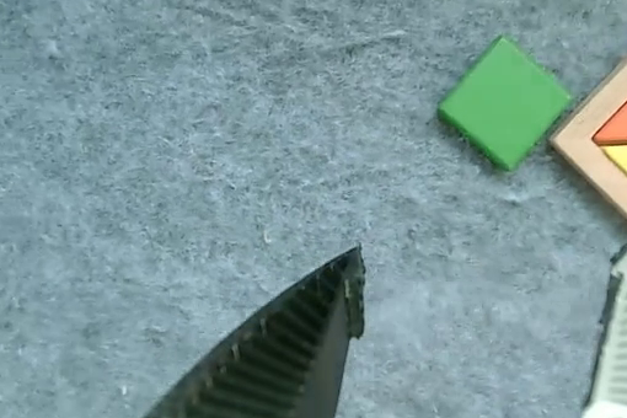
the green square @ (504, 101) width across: 0.036 metres.
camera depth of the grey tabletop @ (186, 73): 0.209 metres.
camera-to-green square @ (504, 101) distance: 0.198 metres.
